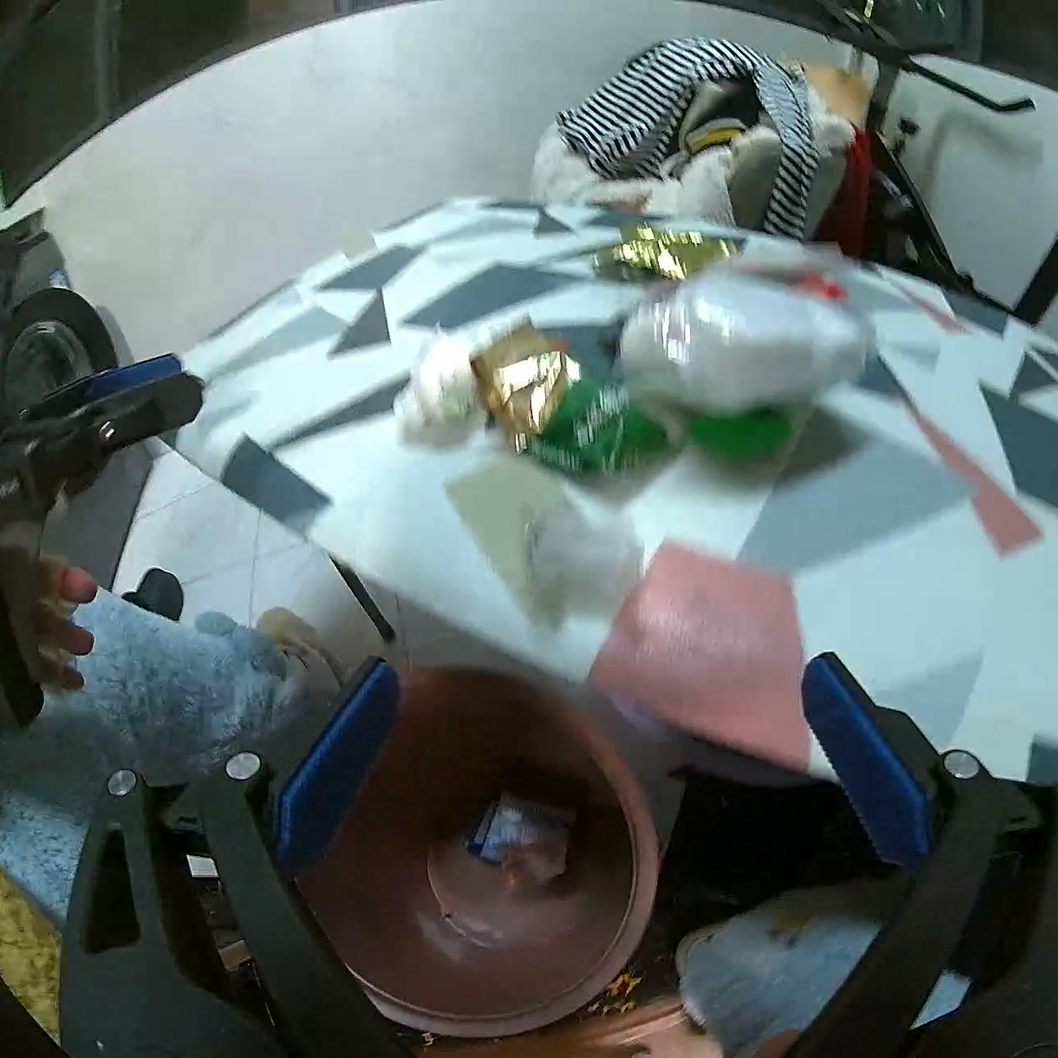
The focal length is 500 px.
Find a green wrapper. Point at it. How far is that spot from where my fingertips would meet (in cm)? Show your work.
Where the fingertips would meet: at (607, 661), depth ~ 12.9 cm
Green wrapper: at (595, 431), depth ~ 23.0 cm
Forward = object depth - fingertip depth = 23.0 - 12.9 = 10.1 cm
Right of the fingertips ~ -0.5 cm
Down from the fingertips ~ -7.9 cm
Distance = sqrt(forward**2 + right**2 + down**2) = sqrt(10.1**2 + (-0.5)**2 + (-7.9)**2) = 12.8 cm
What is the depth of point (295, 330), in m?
0.370
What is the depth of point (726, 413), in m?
0.219
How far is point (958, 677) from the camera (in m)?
0.154
